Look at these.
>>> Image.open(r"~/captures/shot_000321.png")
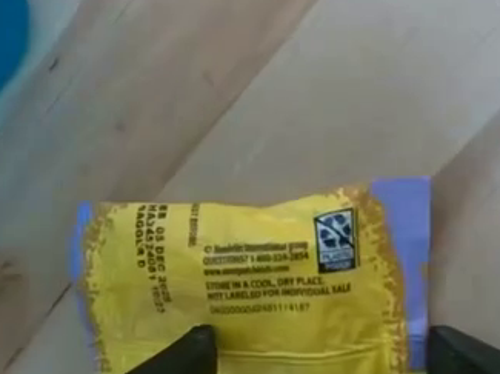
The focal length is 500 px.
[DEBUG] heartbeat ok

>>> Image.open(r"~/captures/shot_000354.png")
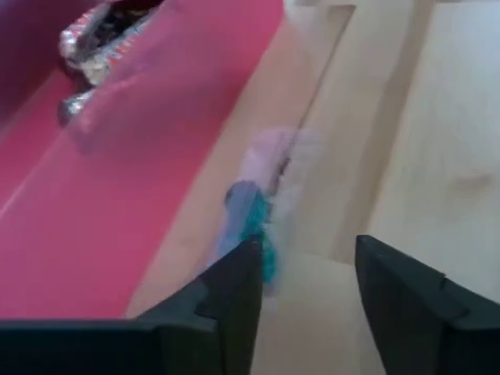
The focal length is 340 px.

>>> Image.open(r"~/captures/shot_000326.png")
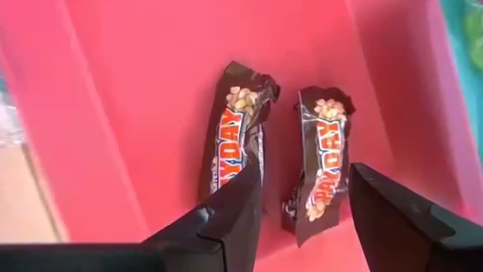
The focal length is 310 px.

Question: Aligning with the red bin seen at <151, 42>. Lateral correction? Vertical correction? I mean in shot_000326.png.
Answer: 3.5 in to the left and 1.5 in up.

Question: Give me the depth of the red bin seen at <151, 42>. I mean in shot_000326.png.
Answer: Its depth is about 7.2 in.

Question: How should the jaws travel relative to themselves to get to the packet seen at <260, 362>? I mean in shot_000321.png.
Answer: Should be 0.6 in to the left, 0.3 in down and 0.2 in forward.

